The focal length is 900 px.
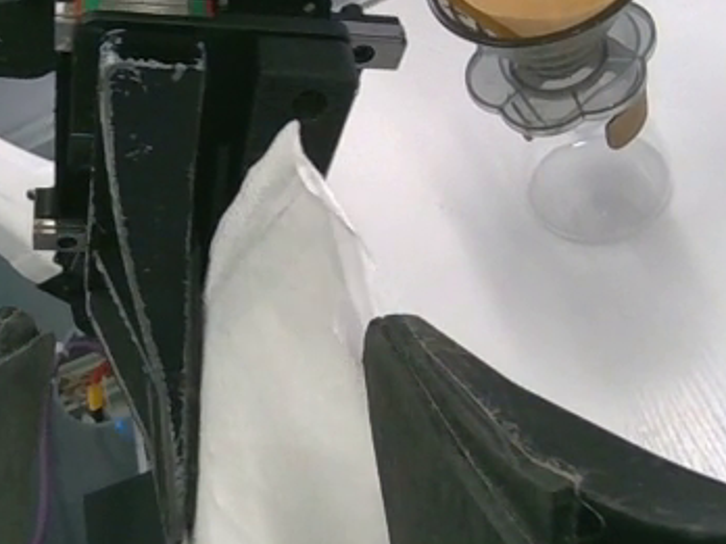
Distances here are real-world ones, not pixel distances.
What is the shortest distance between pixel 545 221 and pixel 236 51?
441mm

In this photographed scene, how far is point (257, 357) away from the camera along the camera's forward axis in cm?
18.9

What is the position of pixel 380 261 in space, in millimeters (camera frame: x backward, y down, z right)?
(-634, -8, 10)

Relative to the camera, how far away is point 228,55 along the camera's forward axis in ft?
0.625

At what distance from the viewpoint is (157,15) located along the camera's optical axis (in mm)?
182

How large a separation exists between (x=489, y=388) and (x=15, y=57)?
0.816 ft

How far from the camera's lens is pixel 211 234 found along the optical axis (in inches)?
8.02

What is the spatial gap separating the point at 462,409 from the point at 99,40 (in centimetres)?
12.1

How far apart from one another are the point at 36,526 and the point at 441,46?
0.460m

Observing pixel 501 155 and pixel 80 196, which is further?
pixel 501 155

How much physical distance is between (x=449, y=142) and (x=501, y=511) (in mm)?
591

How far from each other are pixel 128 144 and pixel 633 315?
43.1 cm

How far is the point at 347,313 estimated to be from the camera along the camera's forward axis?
0.570ft

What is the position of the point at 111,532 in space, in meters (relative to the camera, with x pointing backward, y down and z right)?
(-0.589, 0.173, -0.168)

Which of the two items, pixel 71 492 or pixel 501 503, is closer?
pixel 501 503

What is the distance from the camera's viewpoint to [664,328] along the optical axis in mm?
552

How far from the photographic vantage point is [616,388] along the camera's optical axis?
54.3 cm

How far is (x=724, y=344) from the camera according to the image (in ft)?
1.758

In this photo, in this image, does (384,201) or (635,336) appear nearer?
(635,336)

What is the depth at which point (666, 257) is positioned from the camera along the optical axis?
572mm

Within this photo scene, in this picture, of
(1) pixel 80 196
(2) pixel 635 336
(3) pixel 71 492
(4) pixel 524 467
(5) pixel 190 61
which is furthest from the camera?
(3) pixel 71 492

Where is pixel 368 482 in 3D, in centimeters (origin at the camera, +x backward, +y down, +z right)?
(-18.0, 4.1, 0.0)

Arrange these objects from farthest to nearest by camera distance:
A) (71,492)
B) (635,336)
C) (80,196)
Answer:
(71,492) > (635,336) > (80,196)
